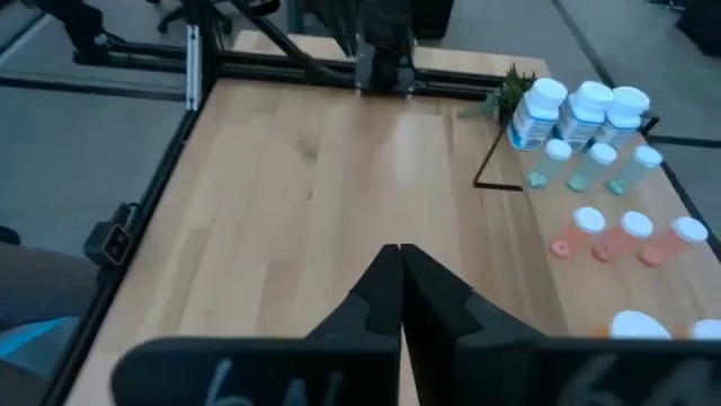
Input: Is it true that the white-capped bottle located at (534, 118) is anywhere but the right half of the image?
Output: no
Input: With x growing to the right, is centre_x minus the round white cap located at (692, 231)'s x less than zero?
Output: yes
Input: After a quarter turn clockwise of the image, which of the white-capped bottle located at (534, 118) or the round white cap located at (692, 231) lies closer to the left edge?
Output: the round white cap
